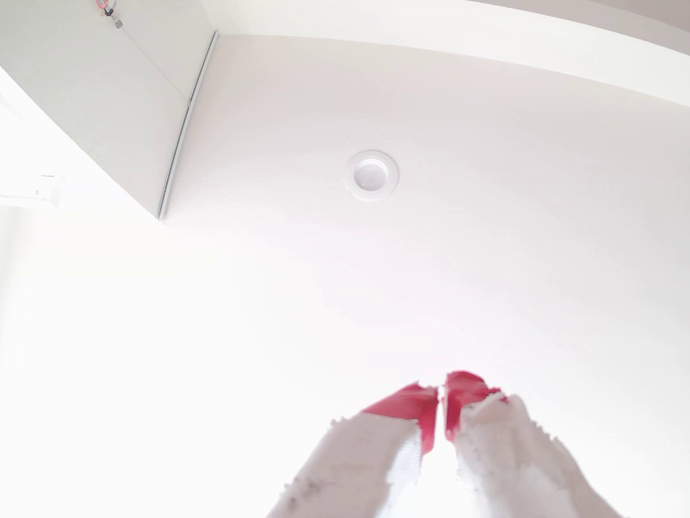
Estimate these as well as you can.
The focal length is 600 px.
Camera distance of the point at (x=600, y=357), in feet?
Approx. 4.4 feet.
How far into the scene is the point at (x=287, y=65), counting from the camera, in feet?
Approx. 5.3 feet.
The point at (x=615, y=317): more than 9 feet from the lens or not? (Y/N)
N.
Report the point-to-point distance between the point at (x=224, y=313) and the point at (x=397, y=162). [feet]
Approx. 1.9 feet.
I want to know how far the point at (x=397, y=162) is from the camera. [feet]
Approx. 5.0 feet.
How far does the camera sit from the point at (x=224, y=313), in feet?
Approx. 4.8 feet.
